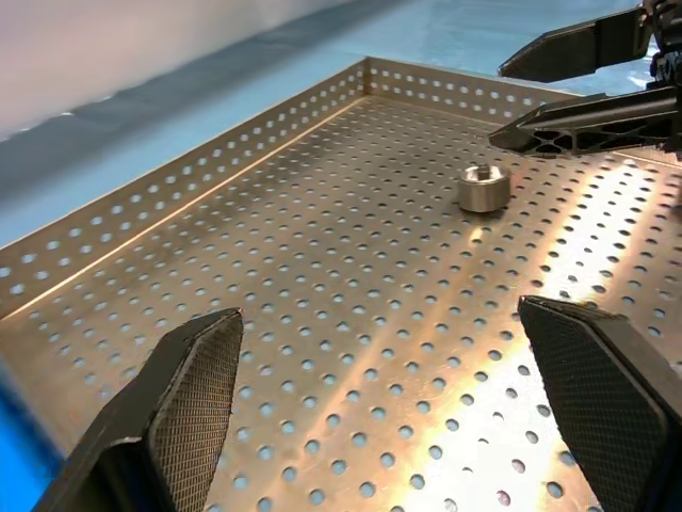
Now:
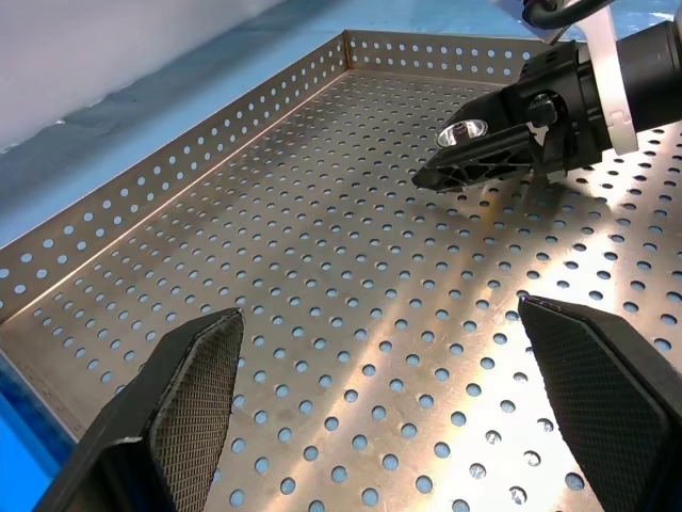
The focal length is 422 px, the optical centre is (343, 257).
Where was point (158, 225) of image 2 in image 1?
[164, 235]
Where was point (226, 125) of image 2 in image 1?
[243, 139]
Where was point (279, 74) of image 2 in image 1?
[301, 94]
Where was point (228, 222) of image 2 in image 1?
[238, 240]
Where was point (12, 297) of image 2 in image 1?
[8, 297]
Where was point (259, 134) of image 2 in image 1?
[274, 151]
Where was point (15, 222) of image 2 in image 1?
[14, 214]
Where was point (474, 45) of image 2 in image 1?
[494, 88]
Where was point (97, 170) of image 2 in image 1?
[104, 169]
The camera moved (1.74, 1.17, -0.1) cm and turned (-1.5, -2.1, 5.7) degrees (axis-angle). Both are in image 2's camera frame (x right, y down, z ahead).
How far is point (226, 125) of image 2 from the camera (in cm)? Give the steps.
Match in image 1: (243, 139)
Lens distortion: small
Without the rotation = (243, 139) rotated by (1.5, 2.1, -5.7) degrees = (247, 138)
Parallax in x = 247 - 226 = 21 px
Pixels from centre = 247 - 343 = -96 px
Depth = (focal length * move right - pixels from centre * move ahead) / parallax = (422 * 1.74 - (-96) * (-0.1)) / 21 = (734.28 - 9.6) / 21 = 724.68 / 21 = 34.5 cm
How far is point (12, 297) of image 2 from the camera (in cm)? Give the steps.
Match in image 1: (8, 297)
Lens distortion: too large to triangulate
Estimated depth: about 25.3 cm
